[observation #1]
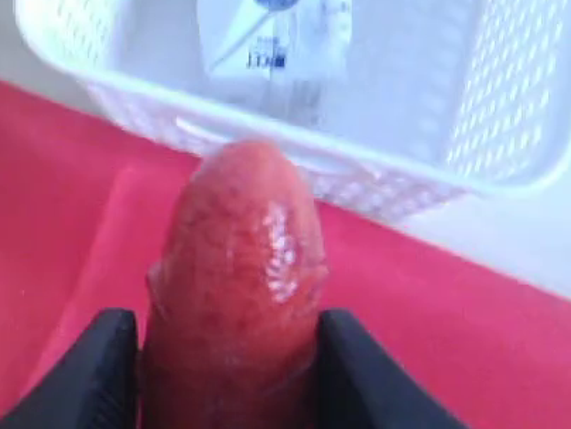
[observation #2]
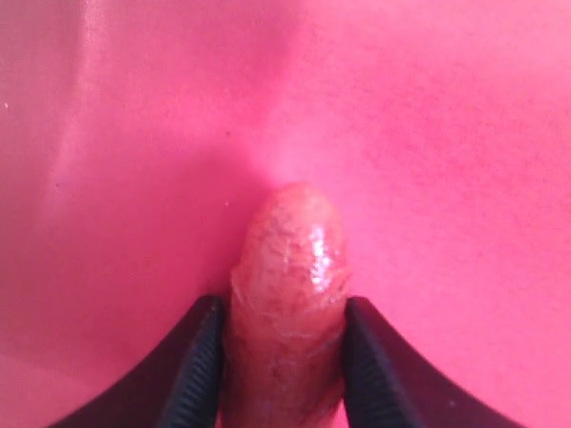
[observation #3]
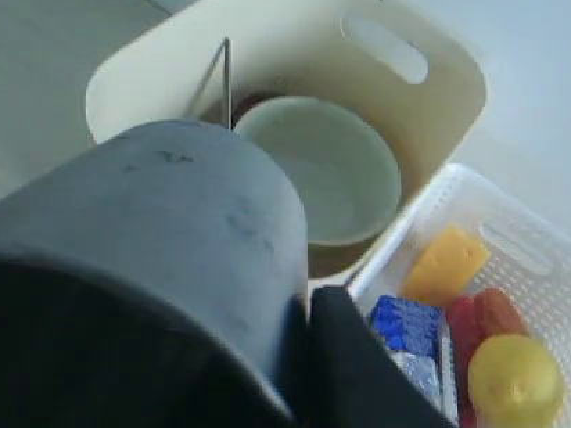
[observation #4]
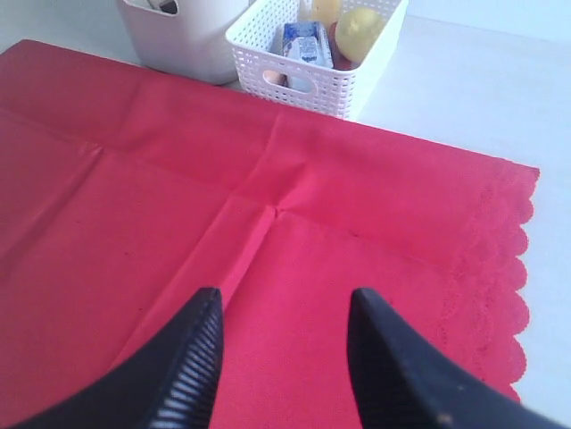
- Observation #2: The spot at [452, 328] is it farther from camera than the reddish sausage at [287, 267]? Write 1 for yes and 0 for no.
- 1
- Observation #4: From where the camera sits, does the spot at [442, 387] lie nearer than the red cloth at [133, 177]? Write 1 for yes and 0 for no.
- 1
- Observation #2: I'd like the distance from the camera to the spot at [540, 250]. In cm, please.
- 11.7 centimetres
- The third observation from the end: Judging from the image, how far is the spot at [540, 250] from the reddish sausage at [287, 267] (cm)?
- 6.6 centimetres
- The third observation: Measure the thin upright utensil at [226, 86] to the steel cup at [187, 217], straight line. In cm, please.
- 41.5 centimetres
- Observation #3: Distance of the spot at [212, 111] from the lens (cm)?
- 51.7 centimetres
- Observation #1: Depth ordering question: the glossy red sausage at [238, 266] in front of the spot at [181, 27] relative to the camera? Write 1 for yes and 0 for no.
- 1
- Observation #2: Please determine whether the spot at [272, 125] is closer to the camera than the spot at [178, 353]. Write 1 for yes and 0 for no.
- 0
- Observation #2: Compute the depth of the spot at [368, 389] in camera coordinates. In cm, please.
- 7.7 centimetres
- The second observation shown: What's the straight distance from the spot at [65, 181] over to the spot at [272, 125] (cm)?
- 5.5 centimetres
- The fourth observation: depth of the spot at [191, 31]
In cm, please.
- 46.8 centimetres
